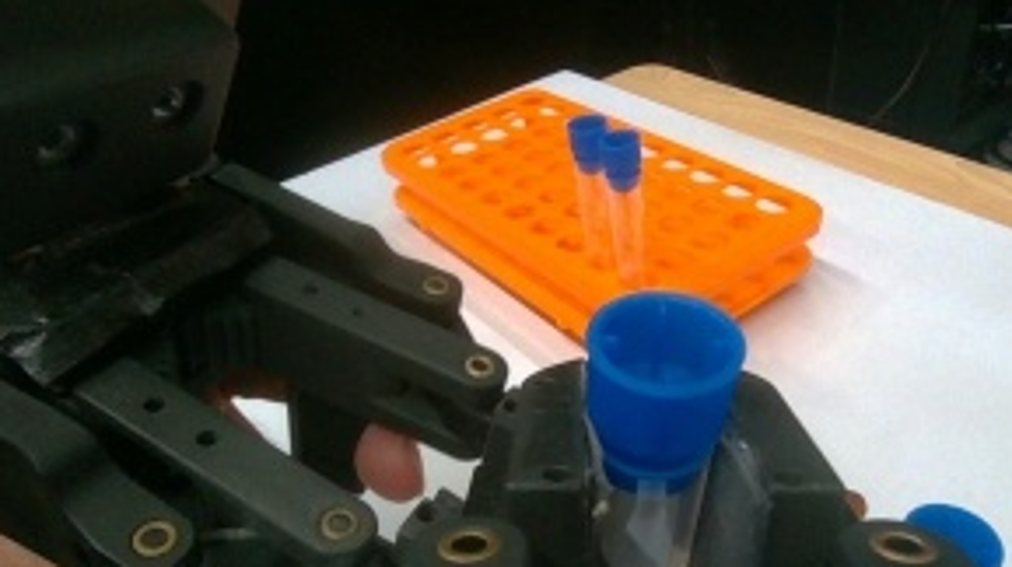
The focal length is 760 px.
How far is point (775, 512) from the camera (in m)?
0.071
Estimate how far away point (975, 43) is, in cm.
149.6
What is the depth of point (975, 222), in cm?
42.6
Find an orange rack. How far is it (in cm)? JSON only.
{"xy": [481, 169], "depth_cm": 43.4}
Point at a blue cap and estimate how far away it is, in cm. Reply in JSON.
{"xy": [667, 348], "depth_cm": 7.1}
